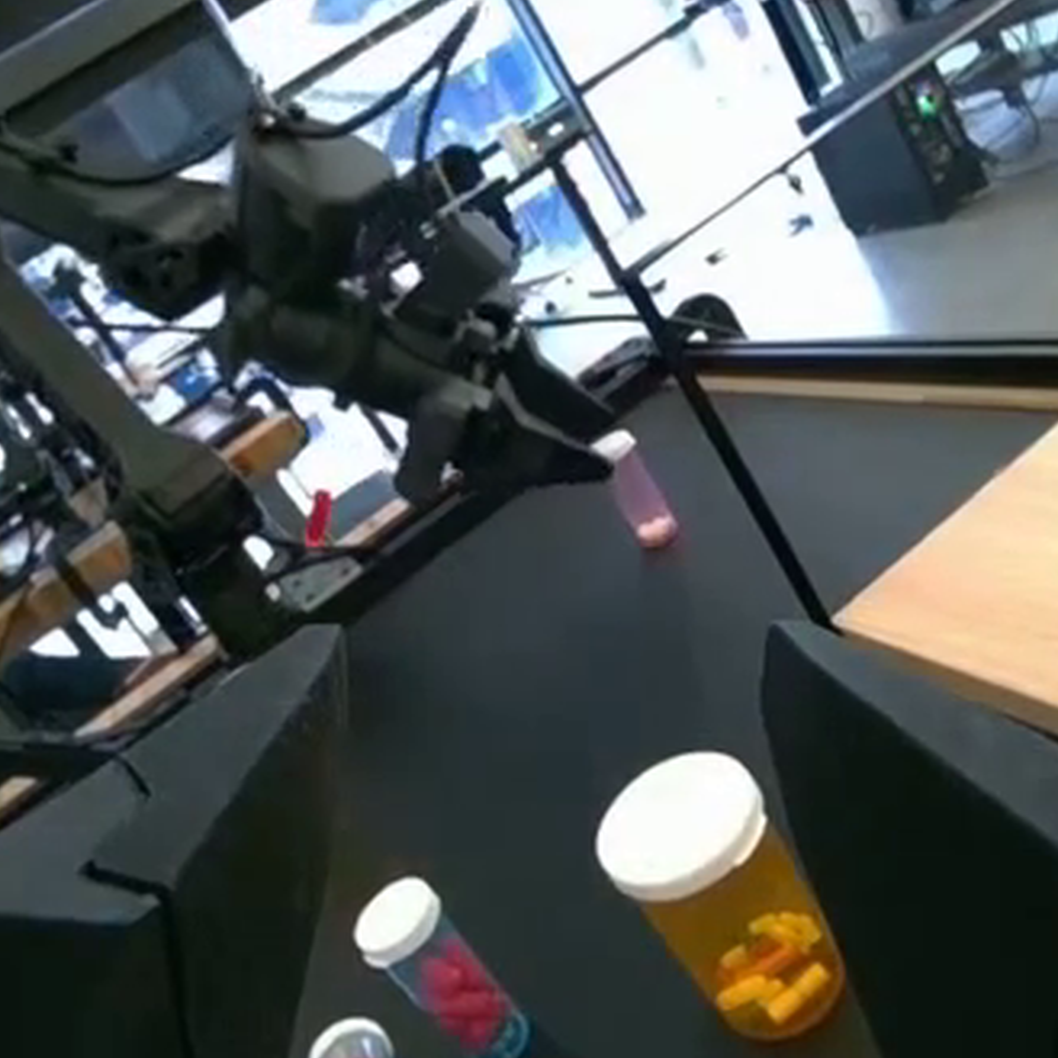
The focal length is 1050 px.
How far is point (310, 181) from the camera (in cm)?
46.2
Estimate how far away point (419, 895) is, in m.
0.31
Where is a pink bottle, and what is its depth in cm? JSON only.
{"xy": [638, 496], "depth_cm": 59.3}
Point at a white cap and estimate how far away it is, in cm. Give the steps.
Location: (683, 828)
Edge pixels: (608, 875), (750, 780)
Apparent size = sqrt((750 - 608)^2 + (875 - 780)^2) = 171 px
True size: about 4.3 cm
Distance from the camera = focal length * true size / apparent size = 1050 * 4.3 / 171 = 26.4 cm
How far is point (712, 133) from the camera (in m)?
3.65
